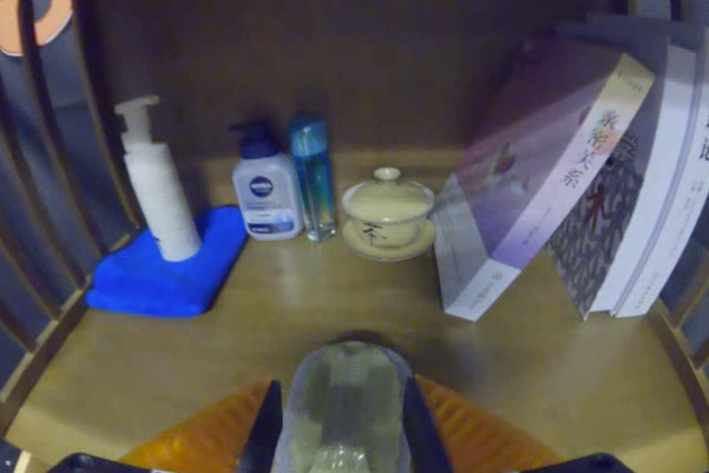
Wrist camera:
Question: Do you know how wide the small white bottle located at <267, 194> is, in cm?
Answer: 6.2 cm

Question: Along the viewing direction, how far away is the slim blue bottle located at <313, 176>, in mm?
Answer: 339 mm

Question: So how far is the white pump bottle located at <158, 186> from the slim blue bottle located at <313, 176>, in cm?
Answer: 14.8 cm

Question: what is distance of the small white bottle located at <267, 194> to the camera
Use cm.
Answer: 35.3 cm

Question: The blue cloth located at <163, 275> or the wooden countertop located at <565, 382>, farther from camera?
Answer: the blue cloth

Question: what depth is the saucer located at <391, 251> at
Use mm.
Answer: 332 mm

